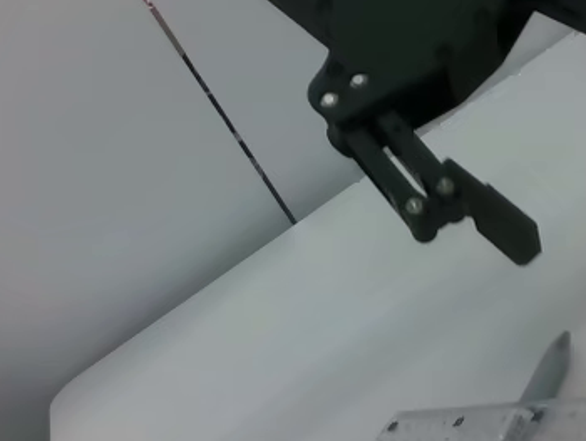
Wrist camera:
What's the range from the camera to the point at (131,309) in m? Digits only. 0.857
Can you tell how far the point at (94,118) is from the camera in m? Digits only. 0.821
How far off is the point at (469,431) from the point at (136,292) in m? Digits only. 0.452
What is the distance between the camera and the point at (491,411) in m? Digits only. 0.459
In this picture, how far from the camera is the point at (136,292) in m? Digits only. 0.855
